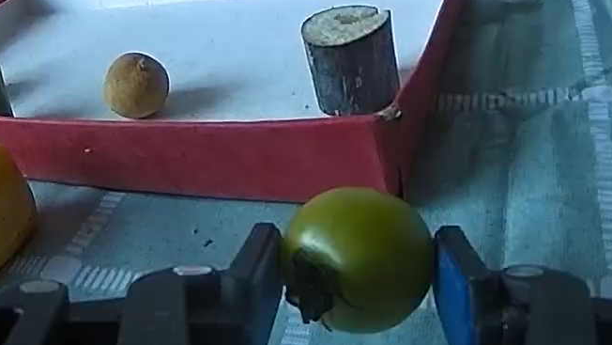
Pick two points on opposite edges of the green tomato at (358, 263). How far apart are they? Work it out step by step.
Actual size: about 2.8 cm
Opposite edges: (358, 187), (358, 334)
Apparent size = 334 - 187 = 147 px
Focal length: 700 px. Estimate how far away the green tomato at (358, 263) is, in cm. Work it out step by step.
Distance = focal length * actual size / apparent size = 700 * 2.8 / 147 = 13.3 cm
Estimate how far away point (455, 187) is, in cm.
22.7
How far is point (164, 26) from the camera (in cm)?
38.5
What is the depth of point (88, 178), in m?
0.250
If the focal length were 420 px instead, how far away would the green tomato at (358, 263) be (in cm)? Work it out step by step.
Distance = focal length * actual size / apparent size = 420 * 2.8 / 147 = 8.0 cm
